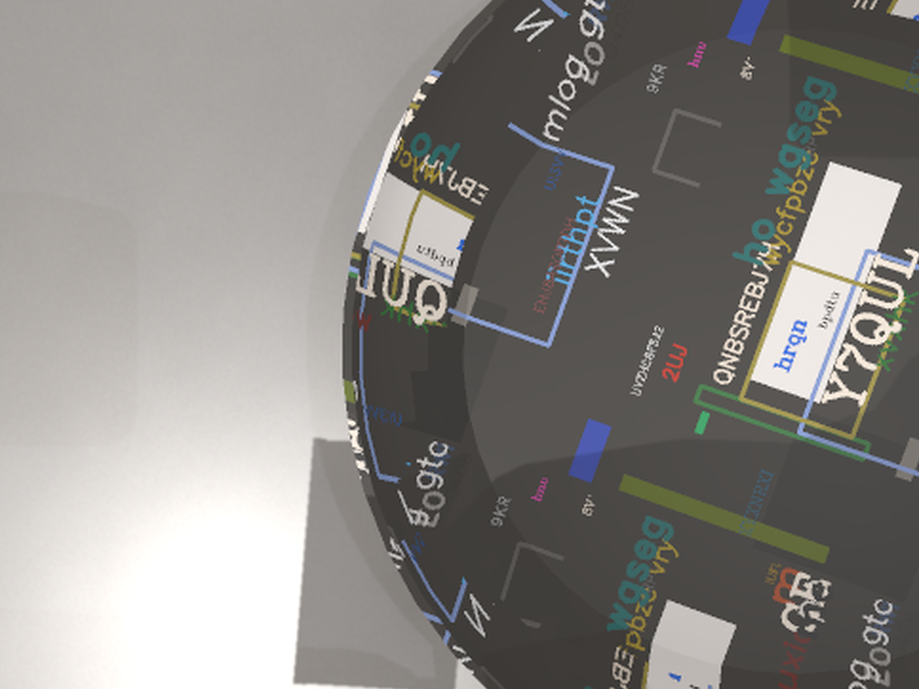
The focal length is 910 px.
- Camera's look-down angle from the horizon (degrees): 86 deg
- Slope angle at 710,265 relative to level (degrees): 0 deg
